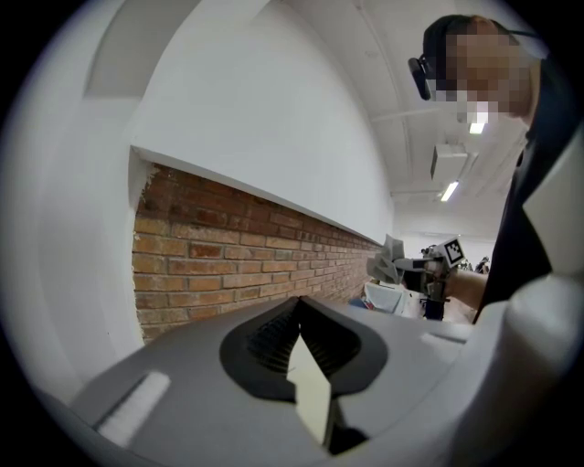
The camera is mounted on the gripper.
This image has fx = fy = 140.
In this photo, of the surface at (387, 140) and the surface at (300, 137), the one closer to the camera is the surface at (300, 137).
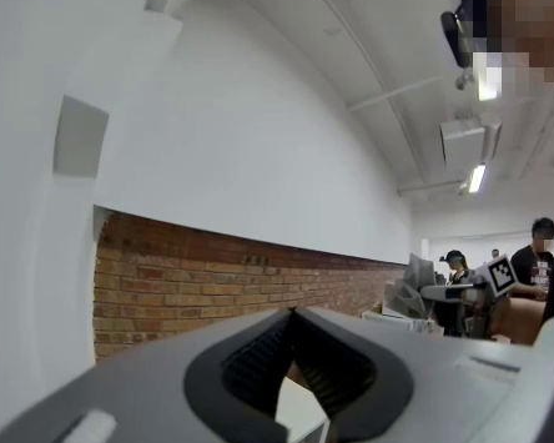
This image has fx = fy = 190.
In this photo, of the surface at (409, 119) and the surface at (117, 230), the one closer to the camera is the surface at (117, 230).
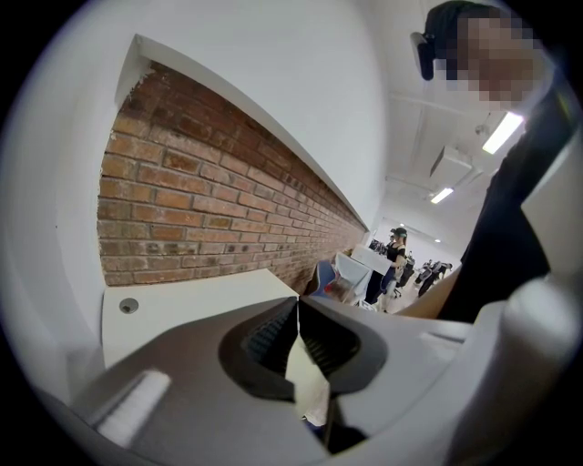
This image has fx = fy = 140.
In this photo, of the surface at (389, 148) and the surface at (379, 208), the one closer to the camera is the surface at (389, 148).
